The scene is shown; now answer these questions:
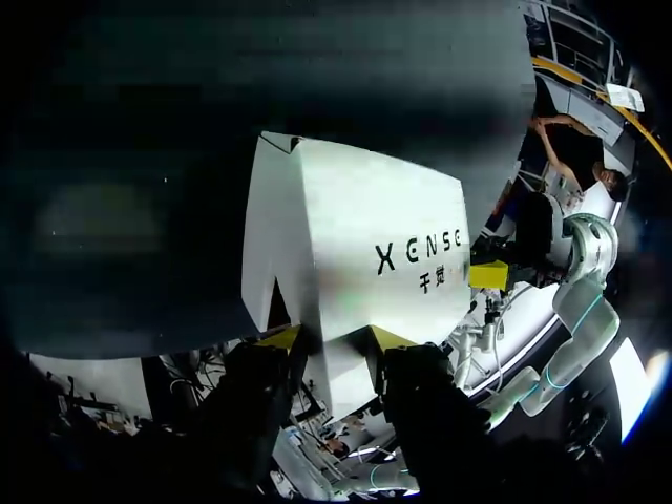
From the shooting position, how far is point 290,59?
94 mm

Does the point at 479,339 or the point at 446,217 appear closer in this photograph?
the point at 446,217

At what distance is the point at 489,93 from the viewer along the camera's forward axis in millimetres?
218

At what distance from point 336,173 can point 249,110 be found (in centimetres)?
6.6

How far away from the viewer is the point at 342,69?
0.376 feet

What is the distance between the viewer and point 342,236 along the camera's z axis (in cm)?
11.1

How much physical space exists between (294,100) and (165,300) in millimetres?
177

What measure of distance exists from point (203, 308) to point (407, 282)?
0.566 feet

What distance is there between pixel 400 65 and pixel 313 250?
0.545 ft

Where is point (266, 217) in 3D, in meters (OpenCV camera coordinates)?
(-0.041, -0.017, 0.121)

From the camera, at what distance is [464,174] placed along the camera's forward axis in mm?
301

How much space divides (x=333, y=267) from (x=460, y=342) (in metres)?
1.523

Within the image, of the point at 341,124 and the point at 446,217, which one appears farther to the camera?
the point at 446,217

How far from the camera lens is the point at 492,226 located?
348.2cm

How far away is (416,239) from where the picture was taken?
0.158m

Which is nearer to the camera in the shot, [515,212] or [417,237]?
[417,237]

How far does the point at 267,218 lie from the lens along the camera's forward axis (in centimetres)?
12.0

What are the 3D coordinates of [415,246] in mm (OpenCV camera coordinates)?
(58, 0, 158)

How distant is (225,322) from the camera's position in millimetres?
192

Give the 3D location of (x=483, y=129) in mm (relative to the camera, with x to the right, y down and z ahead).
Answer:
(232, -187, 261)

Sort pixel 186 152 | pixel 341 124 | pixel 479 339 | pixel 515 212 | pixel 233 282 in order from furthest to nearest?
pixel 515 212 → pixel 479 339 → pixel 233 282 → pixel 341 124 → pixel 186 152

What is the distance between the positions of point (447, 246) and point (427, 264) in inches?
1.64

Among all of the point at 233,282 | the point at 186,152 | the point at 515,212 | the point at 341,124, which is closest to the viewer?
the point at 186,152
